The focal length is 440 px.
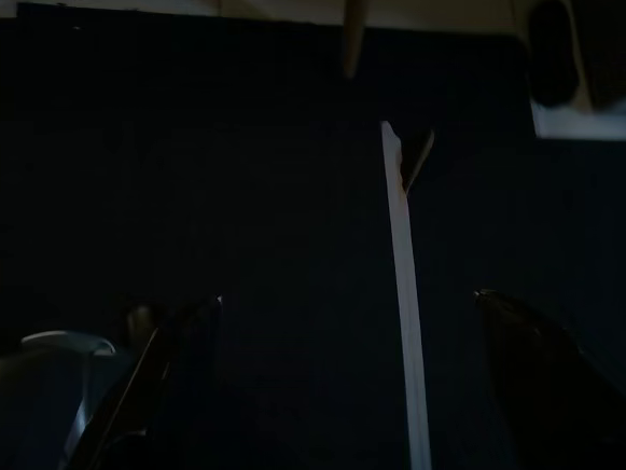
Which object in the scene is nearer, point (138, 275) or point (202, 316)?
point (202, 316)

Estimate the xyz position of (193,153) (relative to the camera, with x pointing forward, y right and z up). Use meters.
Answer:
(0.639, -0.175, 0.119)

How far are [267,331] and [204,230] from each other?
0.558 ft

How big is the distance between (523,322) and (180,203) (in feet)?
1.917

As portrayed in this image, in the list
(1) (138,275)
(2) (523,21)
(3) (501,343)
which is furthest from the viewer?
(2) (523,21)

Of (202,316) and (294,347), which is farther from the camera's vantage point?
(294,347)

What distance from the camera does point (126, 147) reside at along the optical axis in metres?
0.622

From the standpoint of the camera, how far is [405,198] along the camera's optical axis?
69.1cm

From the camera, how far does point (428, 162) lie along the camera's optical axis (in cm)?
70.6

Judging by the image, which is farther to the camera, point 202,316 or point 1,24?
point 1,24

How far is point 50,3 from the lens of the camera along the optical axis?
0.630m

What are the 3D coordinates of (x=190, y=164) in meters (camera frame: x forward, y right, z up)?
(0.634, -0.178, 0.102)

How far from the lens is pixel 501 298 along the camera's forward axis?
9.9 cm

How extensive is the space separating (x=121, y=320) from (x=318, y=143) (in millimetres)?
381

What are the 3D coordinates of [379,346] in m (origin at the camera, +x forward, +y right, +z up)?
(0.649, 0.099, -0.165)

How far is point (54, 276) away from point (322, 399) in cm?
40.2

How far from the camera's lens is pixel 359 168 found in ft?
2.242

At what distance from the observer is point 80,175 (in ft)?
1.981

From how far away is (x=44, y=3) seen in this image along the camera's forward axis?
2.063ft

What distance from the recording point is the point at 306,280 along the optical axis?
2.105ft

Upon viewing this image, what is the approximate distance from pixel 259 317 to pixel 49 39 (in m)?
0.497

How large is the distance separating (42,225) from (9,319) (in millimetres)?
127

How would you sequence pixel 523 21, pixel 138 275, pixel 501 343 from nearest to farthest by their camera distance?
1. pixel 501 343
2. pixel 138 275
3. pixel 523 21
